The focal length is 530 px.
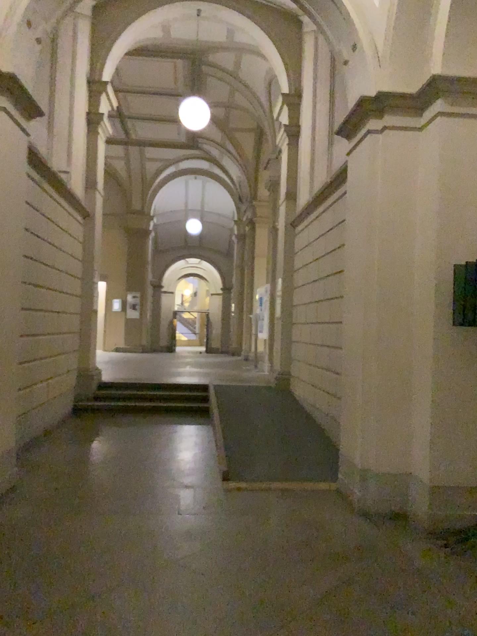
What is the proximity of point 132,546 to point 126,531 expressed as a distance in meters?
0.23

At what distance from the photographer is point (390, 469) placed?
386 cm

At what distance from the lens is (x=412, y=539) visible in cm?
342

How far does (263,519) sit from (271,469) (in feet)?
3.65

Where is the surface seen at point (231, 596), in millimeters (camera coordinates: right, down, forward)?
(-32, 1412, 2627)

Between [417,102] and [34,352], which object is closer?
[417,102]

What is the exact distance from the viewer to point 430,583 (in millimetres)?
2846

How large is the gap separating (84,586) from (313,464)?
2707 millimetres

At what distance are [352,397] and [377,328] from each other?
22.7 inches

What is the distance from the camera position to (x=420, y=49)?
388 centimetres

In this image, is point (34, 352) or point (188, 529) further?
point (34, 352)

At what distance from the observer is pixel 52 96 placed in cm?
481

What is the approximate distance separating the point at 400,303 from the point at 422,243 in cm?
45

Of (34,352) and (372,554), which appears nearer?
(372,554)

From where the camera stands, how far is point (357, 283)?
13.5 ft

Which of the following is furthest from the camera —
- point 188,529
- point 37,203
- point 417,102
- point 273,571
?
point 37,203

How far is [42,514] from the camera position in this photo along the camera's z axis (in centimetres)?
360

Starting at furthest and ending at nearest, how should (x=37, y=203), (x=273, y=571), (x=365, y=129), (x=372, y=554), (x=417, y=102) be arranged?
(x=37, y=203)
(x=365, y=129)
(x=417, y=102)
(x=372, y=554)
(x=273, y=571)

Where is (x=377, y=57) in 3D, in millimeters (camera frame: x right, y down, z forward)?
(1058, -1918, 4008)

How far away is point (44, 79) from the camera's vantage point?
15.0 feet

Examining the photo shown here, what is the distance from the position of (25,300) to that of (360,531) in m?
3.20

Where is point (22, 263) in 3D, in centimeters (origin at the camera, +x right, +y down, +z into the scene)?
(-177, -39, 436)

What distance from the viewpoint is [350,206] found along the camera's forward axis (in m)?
4.26
